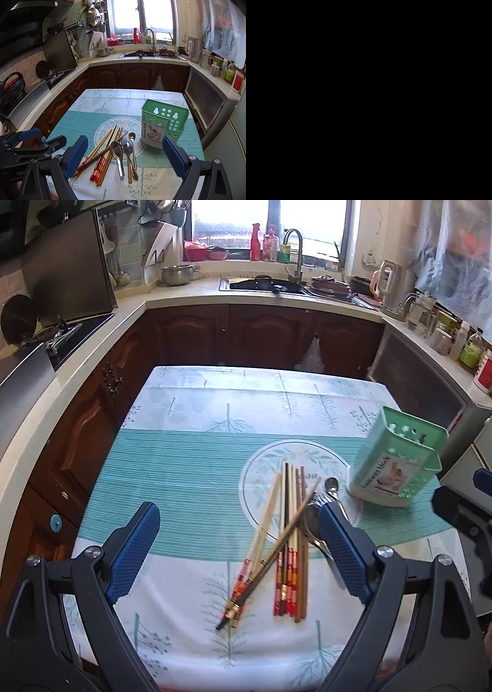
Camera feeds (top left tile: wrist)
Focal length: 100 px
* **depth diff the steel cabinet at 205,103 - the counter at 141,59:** -32.2 centimetres
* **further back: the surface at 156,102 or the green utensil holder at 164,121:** the surface at 156,102
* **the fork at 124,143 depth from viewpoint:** 31.8 centimetres
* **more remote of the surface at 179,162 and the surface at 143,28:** the surface at 143,28
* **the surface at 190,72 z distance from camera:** 84.1 centimetres
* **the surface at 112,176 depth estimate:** 23.4 centimetres
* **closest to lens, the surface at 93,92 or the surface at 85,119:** the surface at 85,119
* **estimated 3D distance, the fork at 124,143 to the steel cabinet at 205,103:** 70.8 centimetres
